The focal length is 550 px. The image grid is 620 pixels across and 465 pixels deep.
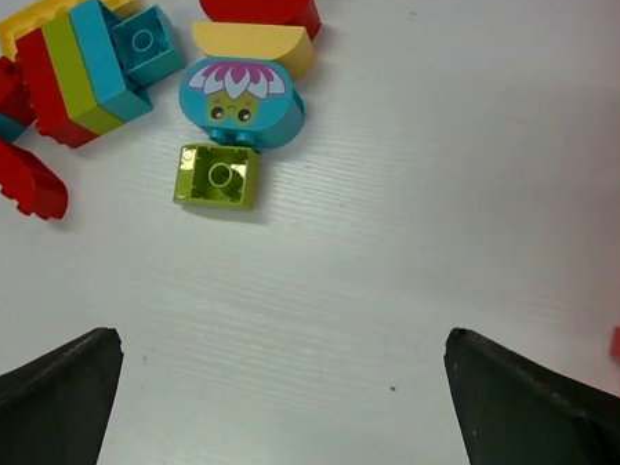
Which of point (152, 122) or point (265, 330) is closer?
point (265, 330)

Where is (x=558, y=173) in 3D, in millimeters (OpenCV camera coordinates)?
(123, -29, 278)

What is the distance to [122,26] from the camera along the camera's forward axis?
0.31 meters

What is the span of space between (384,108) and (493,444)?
21.7 cm

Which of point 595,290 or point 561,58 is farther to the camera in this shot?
point 561,58

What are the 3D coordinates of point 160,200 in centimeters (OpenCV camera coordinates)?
(-8.8, -1.8, 31.8)

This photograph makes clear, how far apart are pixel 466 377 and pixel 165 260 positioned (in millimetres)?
217

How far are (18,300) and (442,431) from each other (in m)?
0.26

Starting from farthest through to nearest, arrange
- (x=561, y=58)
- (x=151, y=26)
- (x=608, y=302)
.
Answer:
(x=151, y=26) > (x=561, y=58) > (x=608, y=302)

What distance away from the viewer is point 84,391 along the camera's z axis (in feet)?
0.40

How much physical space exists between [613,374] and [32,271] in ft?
1.07

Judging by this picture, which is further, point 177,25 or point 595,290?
point 177,25

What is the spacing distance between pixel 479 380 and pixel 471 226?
16.8 cm

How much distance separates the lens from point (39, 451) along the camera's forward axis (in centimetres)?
9.8

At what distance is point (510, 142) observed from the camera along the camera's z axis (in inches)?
11.22

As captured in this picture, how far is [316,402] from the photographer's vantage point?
283 mm

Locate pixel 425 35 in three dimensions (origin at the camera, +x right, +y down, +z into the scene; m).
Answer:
(0.062, -0.106, 0.302)

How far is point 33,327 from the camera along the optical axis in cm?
32.2

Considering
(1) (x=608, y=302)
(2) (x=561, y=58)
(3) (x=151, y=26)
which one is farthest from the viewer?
(3) (x=151, y=26)

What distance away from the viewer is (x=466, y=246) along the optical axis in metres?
0.28

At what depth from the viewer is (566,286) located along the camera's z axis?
26.9 centimetres

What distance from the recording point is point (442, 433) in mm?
269

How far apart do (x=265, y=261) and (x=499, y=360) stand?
196 mm
